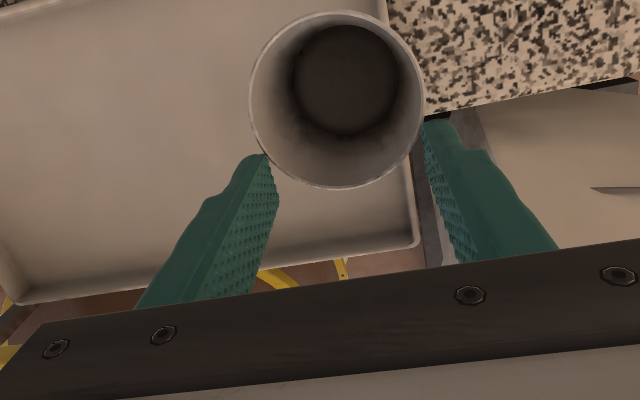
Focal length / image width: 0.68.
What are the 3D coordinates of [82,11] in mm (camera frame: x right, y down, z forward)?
(-197, -156, 366)

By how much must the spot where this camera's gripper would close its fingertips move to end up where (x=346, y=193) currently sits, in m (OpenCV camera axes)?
(0.015, 0.009, 0.241)

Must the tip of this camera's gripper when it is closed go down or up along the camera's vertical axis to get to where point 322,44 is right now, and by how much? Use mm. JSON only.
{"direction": "up", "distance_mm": 70}

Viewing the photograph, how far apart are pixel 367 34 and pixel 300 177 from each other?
101 millimetres

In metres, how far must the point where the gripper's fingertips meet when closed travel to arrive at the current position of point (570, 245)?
0.203

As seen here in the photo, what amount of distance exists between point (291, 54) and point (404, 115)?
2.63 inches

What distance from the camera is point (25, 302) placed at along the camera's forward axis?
0.487m

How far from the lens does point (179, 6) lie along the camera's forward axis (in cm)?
35.9

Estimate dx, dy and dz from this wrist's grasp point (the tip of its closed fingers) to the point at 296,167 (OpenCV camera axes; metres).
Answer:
(-0.021, 0.001, 0.008)

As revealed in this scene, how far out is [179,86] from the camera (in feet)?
1.276

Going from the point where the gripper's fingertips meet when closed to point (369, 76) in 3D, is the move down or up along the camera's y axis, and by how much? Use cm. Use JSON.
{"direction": "up", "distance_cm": 5.4}

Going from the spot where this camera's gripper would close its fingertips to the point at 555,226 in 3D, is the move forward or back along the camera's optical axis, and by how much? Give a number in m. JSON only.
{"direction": "forward", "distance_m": 0.131}

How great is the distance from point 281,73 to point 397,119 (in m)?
0.062

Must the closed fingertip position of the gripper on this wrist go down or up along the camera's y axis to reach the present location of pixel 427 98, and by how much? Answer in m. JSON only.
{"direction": "up", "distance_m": 0.074}

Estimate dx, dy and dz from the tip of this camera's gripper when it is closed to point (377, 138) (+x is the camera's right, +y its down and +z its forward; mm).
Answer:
(19, -17, 44)

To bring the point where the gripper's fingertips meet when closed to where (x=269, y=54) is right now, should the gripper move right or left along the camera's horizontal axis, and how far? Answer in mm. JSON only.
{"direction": "left", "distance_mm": 31}

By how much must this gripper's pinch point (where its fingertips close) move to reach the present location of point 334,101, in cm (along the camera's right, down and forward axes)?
(-0.3, -4.1, 6.7)

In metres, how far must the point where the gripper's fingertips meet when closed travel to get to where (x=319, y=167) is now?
0.022

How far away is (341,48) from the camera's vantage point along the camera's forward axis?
9.50 inches

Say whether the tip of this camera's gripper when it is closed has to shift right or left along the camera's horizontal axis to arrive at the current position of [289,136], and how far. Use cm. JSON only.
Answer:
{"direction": "left", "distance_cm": 2.6}
